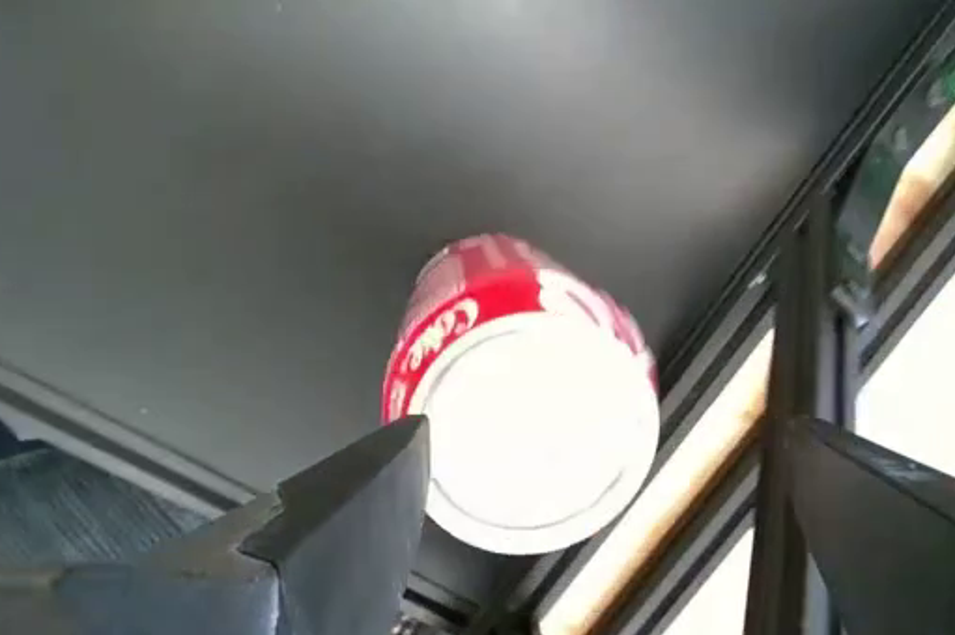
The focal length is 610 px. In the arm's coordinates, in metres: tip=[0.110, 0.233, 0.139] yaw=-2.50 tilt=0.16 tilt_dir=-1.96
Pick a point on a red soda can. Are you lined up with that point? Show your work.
Red soda can: pixel (531, 421)
Where the gripper would land: (584, 399)
Gap right in the picture ≈ -0.011 m
Gap up in the picture ≈ -0.005 m
Picture right, in the arm's axes = (cos(yaw), sin(yaw)) = (cos(-2.50), sin(-2.50)) = (-0.801, -0.598)
Picture up, in the arm's axes = (-sin(yaw), cos(yaw)) = (0.598, -0.801)
Move = gap right × picture right + gap up × picture up = -0.011 × (-0.801, -0.598) + (-0.005) × (0.598, -0.801) = (0.006, 0.011) m
Goal = tip + move = (0.110, 0.233) + (0.006, 0.011) = (0.116, 0.244) m
Length of the move = √(0.006² + 0.011²) = 0.013 m
Lined up (within 0.02 m)? 0.013 < 0.02, so yes
